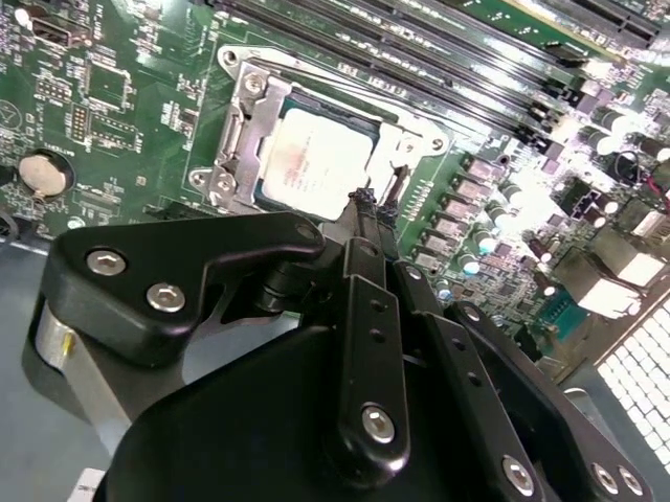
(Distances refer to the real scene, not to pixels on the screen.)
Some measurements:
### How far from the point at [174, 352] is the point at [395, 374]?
0.038 m

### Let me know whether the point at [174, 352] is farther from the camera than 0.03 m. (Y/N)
Y

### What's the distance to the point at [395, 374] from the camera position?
0.073 m

